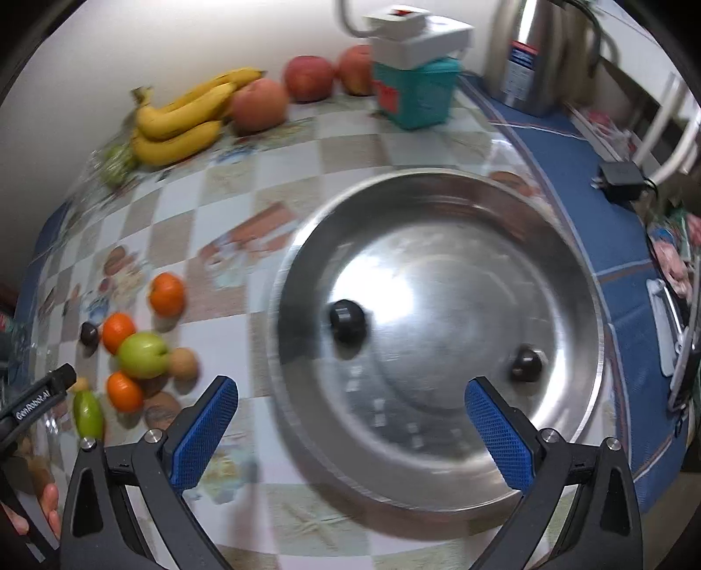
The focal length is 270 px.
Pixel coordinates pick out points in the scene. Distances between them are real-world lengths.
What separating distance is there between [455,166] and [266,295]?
21.1 centimetres

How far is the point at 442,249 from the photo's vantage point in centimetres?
19.2

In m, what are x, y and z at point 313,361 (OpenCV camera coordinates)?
(-0.023, 0.038, 0.167)

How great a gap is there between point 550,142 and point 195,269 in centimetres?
45.1

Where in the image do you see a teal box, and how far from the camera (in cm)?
(416, 97), 20.6 cm

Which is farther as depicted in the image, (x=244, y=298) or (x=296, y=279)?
(x=244, y=298)

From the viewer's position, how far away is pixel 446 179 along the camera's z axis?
0.181 m

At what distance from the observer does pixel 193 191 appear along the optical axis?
24.4 cm

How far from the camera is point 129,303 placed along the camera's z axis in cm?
20.6

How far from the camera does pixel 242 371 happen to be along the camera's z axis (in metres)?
0.175

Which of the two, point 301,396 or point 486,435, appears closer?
point 486,435

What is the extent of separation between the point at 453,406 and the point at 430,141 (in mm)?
252

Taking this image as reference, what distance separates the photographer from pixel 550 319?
0.163m

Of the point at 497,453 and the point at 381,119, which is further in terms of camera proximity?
the point at 381,119

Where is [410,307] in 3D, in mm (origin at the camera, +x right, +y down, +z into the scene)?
(42, 4, 180)

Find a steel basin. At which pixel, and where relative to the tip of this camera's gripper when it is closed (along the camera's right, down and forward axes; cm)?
(570, 272), offset (16.7, -5.8, 2.3)

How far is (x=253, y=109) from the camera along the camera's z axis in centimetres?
23.6

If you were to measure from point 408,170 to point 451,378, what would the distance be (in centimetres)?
15.2

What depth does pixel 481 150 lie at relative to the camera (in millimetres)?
231
